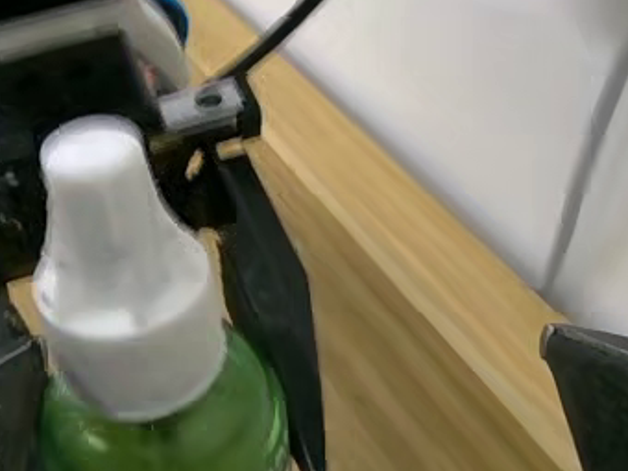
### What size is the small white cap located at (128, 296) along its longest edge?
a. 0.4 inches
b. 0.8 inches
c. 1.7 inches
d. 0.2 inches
c. 1.7 inches

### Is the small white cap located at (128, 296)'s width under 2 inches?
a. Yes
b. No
a. Yes

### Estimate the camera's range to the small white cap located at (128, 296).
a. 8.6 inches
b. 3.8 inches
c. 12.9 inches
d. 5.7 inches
b. 3.8 inches

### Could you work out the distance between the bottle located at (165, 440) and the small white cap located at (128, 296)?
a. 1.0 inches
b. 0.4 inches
a. 1.0 inches

